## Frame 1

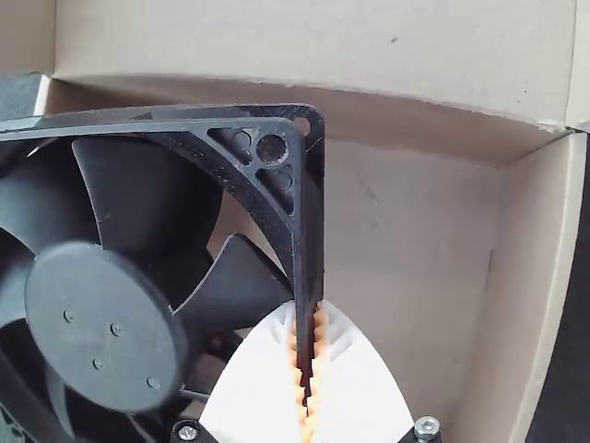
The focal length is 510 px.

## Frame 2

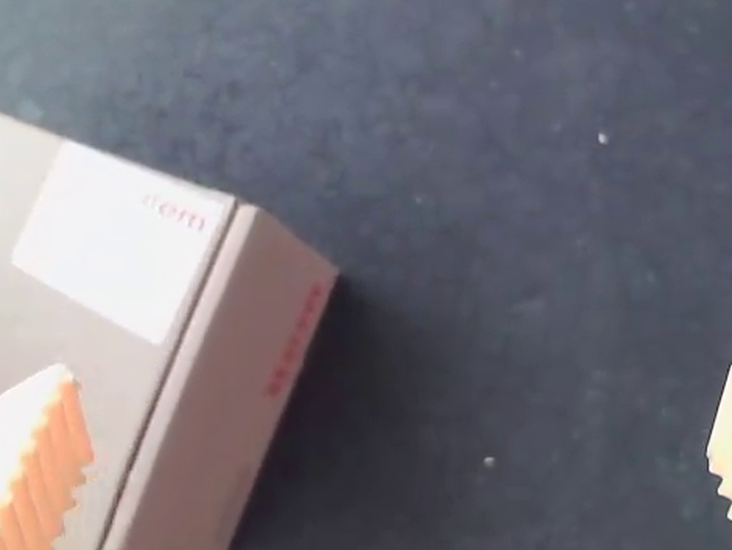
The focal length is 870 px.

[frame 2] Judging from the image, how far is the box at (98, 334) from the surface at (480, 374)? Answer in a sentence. The surface at (480, 374) lies at a distance from the box at (98, 334) of about 13.9 cm.
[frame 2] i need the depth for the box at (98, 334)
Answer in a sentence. From the look of it, the box at (98, 334) is 24.9 cm from the camera.
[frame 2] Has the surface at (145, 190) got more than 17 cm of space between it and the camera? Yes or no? yes
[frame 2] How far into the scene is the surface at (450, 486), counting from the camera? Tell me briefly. The depth of the surface at (450, 486) is 30.4 cm.
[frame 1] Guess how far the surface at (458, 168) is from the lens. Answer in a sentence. The surface at (458, 168) has a depth from the camera of 20.7 cm.
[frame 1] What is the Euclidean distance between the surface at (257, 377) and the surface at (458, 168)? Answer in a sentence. The distance separating the surface at (257, 377) and the surface at (458, 168) is roughly 13.5 cm.
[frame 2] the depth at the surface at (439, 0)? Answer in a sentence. Relative to the camera, the surface at (439, 0) sits at a depth of 35.2 cm.
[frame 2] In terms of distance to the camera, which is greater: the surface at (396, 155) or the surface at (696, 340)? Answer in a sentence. In terms of distance to the camera, between the surface at (396, 155) and the surface at (696, 340) the larger belongs to the surface at (396, 155).
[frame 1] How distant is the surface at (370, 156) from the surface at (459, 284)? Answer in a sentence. The surface at (459, 284) and the surface at (370, 156) are 6.7 cm apart.
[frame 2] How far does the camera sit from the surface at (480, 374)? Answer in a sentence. Measured from the camera, the surface at (480, 374) is 31.1 cm away.
